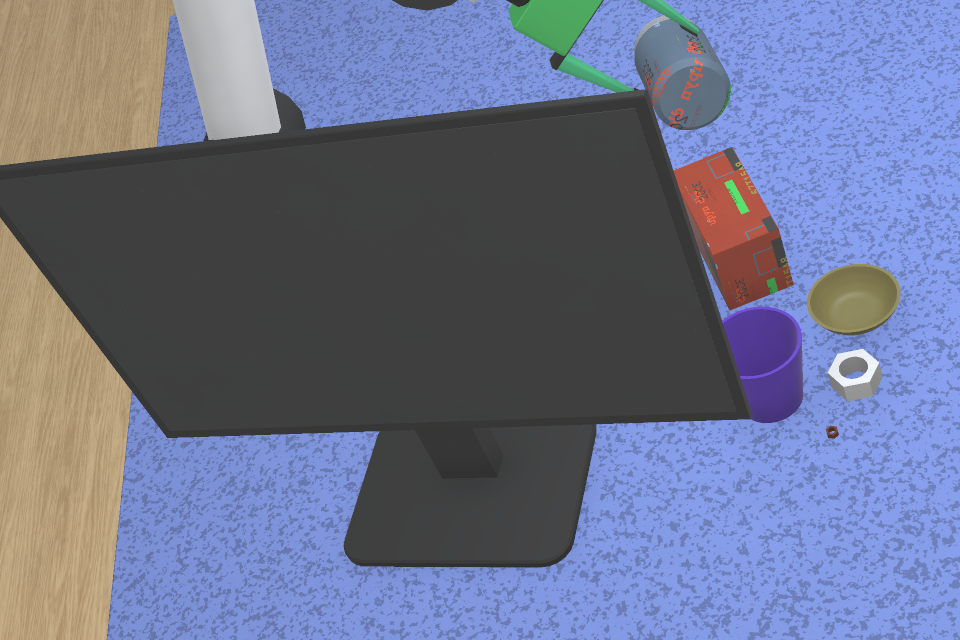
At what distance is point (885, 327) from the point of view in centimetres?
137.3

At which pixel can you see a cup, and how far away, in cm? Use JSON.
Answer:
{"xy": [763, 353], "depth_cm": 136.3}

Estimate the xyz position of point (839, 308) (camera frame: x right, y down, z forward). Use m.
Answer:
(0.328, -0.010, 1.400)

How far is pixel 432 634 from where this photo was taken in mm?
1309

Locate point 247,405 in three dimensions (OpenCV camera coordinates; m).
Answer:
(-0.208, 0.076, 1.370)

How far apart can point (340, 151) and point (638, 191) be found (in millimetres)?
215

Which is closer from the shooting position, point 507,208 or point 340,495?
point 507,208

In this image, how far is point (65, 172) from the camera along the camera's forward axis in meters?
1.18

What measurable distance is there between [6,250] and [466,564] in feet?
7.96

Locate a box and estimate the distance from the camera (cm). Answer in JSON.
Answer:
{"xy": [733, 229], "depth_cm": 140.7}

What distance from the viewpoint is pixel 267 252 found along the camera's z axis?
1.20 m

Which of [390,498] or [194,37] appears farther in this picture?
[194,37]

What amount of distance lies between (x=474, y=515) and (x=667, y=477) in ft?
0.57

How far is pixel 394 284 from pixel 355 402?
17.1cm

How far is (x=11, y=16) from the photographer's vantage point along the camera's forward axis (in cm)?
425.3

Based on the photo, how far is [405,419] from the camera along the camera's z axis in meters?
1.33

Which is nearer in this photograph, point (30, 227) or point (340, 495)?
point (30, 227)

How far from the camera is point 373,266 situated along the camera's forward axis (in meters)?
1.19

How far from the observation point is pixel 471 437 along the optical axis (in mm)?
1351
